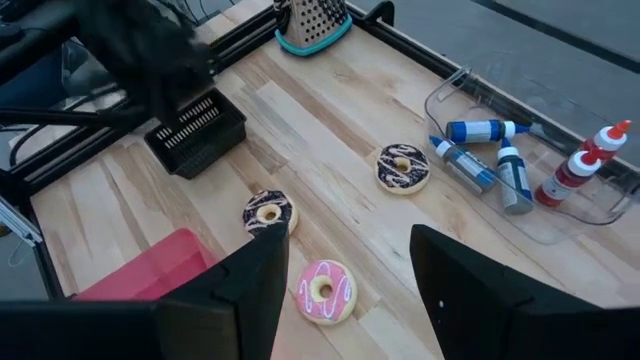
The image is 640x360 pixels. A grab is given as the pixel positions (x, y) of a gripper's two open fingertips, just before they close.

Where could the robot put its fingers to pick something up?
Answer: [[300, 314], [354, 274]]

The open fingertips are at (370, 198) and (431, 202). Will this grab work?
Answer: No

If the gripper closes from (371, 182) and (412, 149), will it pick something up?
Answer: Yes

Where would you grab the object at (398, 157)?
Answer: [[372, 169], [430, 177]]

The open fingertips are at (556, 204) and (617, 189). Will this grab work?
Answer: No

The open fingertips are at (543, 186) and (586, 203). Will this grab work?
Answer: No

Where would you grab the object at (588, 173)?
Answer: [[552, 160], [593, 188]]

